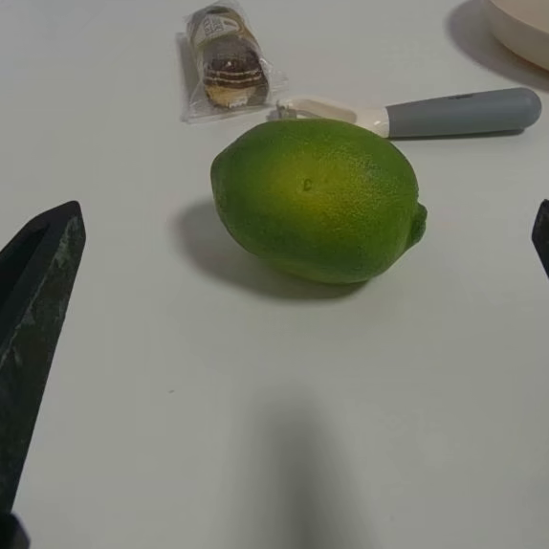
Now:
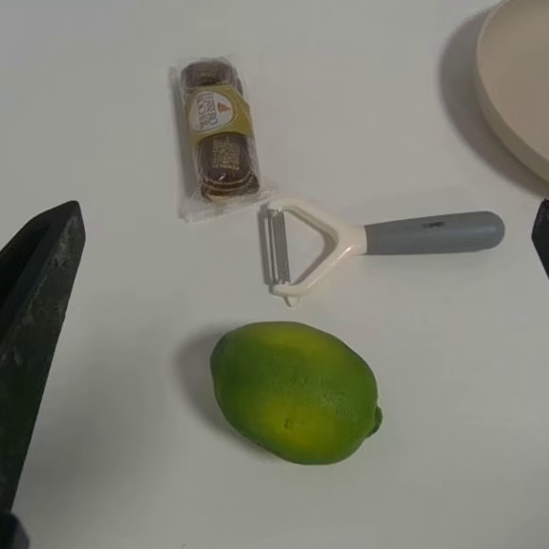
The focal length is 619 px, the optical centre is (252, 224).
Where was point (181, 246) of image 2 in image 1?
[183, 141]
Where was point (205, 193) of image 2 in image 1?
[210, 92]
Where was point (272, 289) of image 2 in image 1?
hidden
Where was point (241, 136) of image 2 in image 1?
[248, 41]
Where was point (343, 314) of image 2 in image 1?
hidden
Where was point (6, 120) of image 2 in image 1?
[9, 68]
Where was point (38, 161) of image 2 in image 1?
[37, 91]
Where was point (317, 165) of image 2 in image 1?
[329, 86]
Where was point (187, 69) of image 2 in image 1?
[193, 15]
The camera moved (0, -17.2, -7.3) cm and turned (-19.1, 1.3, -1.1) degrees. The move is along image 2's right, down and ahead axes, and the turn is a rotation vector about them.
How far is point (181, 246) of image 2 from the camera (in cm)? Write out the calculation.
Match in image 1: (183, 141)
Lens distortion: small
Without the rotation = (183, 141) rotated by (19.1, -1.3, 1.1) degrees = (164, -90)
Disparity in y = -90 - 246 = -336 px
Pixels from centre = -90 - 224 = -314 px
Depth = (focal length × move down - pixels from centre × move ahead) / disparity = (619 × (-17.2) - (-314) × (-7.3)) / (-336) = (-10646.8 - 2292.2) / (-336) = -12939 / (-336) = 38.5 cm
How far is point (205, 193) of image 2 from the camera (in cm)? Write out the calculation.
Match in image 1: (210, 92)
Lens distortion: small
Without the rotation = (210, 92) rotated by (19.1, -1.3, 1.1) degrees = (194, -152)
Disparity in y = -152 - 193 = -345 px
Pixels from centre = -152 - 224 = -376 px
Depth = (focal length × move down - pixels from centre × move ahead) / disparity = (619 × (-17.2) - (-376) × (-7.3)) / (-345) = (-10646.8 - 2744.8) / (-345) = -13391.6 / (-345) = 38.8 cm
